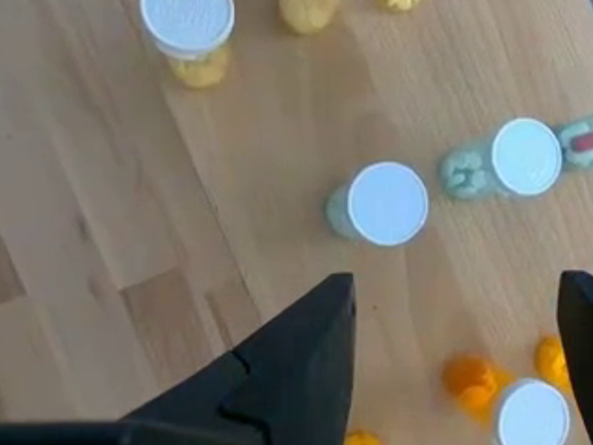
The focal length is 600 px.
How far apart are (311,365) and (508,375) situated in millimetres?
207

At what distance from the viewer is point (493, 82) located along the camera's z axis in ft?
0.848

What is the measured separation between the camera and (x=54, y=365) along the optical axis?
381mm

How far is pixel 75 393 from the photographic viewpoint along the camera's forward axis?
1.252ft

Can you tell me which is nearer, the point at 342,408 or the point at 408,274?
the point at 342,408

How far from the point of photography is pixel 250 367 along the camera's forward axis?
0.241 ft

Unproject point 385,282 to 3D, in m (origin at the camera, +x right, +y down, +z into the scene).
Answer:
(0.038, 0.025, 0.252)

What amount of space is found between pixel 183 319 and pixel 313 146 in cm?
18.1

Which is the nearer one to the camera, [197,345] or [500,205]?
[500,205]

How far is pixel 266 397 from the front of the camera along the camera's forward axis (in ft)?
0.217

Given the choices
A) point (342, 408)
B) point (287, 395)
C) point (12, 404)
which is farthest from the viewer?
point (12, 404)

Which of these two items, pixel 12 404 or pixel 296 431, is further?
pixel 12 404

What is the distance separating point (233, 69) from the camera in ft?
0.810

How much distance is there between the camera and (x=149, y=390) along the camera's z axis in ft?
1.267

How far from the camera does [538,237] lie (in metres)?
0.260

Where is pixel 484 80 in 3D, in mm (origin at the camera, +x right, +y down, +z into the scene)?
(84, -63, 258)

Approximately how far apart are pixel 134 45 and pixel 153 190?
9.0 centimetres

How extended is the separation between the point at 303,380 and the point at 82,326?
1.101ft

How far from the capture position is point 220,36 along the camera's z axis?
18.4 cm

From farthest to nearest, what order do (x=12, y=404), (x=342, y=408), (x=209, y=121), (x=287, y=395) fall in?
(x=12, y=404), (x=209, y=121), (x=342, y=408), (x=287, y=395)

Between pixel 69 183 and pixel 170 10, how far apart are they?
22.5 centimetres

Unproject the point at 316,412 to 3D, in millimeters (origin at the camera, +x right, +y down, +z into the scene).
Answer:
(3, 24, 79)

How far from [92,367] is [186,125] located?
199mm
